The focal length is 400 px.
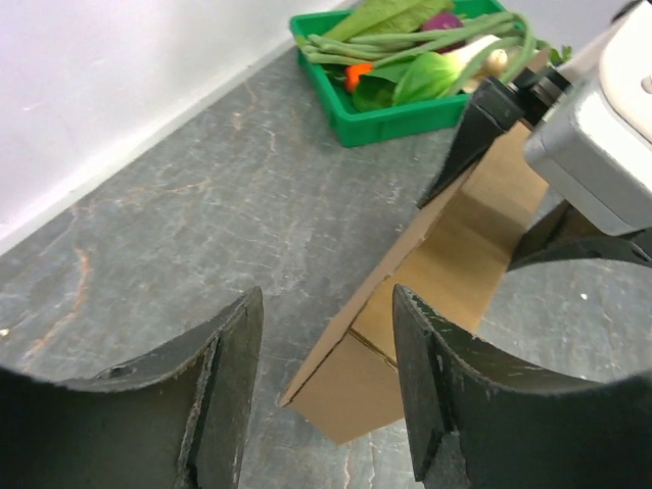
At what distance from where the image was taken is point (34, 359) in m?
0.38

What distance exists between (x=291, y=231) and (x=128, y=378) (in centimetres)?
40.8

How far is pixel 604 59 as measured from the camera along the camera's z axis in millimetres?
102

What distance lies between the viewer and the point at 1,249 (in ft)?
1.43

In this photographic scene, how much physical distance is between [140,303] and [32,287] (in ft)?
0.38

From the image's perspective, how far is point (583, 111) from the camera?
0.10 m

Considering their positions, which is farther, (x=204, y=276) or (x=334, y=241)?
(x=334, y=241)

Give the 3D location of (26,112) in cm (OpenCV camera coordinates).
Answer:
(-30.7, -13.5, 41.1)

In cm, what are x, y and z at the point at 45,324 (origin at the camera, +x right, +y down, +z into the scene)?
(-27.9, 7.9, 39.8)

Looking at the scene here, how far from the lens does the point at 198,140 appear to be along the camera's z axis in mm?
545

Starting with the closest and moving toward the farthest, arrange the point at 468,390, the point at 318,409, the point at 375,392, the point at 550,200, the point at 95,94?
the point at 468,390, the point at 375,392, the point at 318,409, the point at 95,94, the point at 550,200

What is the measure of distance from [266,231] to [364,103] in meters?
0.25

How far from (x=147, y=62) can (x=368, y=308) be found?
0.47m

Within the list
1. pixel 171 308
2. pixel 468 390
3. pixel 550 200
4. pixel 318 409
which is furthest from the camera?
pixel 550 200

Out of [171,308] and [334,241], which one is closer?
[171,308]

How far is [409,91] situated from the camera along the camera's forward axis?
0.52 m

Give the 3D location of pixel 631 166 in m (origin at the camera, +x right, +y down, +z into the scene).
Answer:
(0.077, -0.020, 0.099)

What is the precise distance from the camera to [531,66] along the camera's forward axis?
0.56 metres

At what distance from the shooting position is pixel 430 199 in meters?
0.25

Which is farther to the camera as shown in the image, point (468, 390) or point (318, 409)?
point (318, 409)

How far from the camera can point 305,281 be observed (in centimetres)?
44.2

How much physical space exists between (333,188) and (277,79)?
23.4 centimetres

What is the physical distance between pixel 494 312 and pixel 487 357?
15.30 inches
